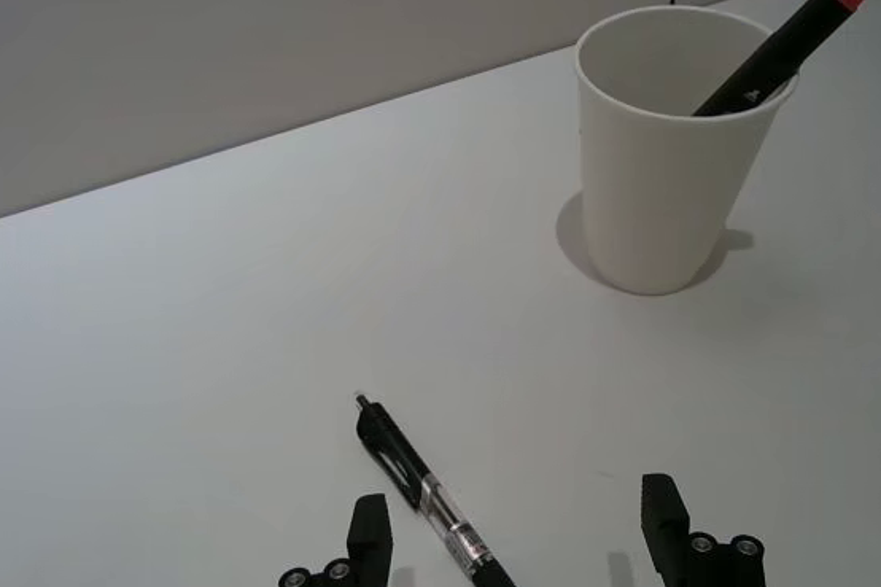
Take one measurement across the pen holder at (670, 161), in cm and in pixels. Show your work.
Physical size: about 12.4 cm
Edges: (682, 7), (695, 274)
Size in the image = sqrt((695 - 682)^2 + (274 - 7)^2) = 267 px
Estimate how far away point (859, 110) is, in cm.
42.7
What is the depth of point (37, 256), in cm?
34.5
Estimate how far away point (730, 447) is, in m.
0.273
